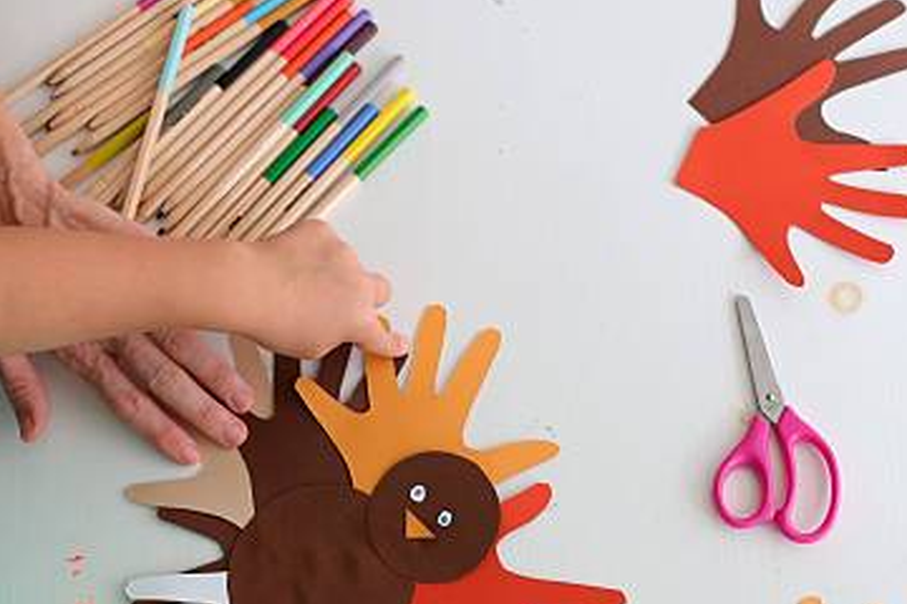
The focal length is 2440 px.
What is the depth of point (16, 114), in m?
1.28
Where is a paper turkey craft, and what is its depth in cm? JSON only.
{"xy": [353, 549], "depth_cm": 119.0}
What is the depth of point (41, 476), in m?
1.22
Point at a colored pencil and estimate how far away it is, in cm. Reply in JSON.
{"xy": [152, 3], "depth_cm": 130.6}
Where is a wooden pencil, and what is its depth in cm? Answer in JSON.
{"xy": [157, 111], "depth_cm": 127.0}
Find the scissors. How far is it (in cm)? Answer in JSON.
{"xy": [762, 446], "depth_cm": 119.8}
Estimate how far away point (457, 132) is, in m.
1.28
